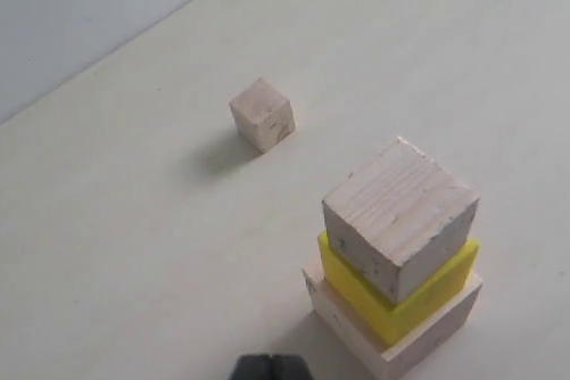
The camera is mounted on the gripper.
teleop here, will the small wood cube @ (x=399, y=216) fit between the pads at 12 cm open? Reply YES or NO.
YES

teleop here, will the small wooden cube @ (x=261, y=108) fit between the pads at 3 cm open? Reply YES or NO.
NO

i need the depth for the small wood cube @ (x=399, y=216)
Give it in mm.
249 mm

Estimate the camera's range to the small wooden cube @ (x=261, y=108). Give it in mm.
483 mm

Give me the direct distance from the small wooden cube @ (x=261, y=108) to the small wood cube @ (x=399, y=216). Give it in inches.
10.4 in

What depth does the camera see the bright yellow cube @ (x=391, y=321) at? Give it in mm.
290 mm

